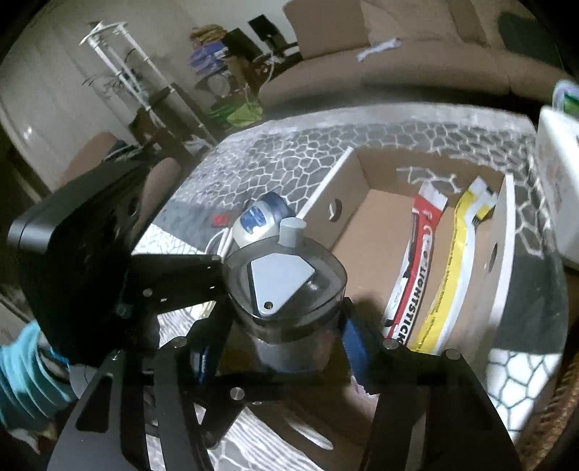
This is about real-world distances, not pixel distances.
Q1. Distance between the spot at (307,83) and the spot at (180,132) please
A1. ~1.111 m

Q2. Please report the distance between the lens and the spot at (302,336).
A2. Around 0.089 m.

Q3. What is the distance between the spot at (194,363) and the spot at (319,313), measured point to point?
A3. I'd say 0.054 m.

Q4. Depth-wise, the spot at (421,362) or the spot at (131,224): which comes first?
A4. Should be the spot at (421,362).

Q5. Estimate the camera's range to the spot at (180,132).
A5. It's 1.466 m away.

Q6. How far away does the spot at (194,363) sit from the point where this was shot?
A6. I'd estimate 0.070 m.

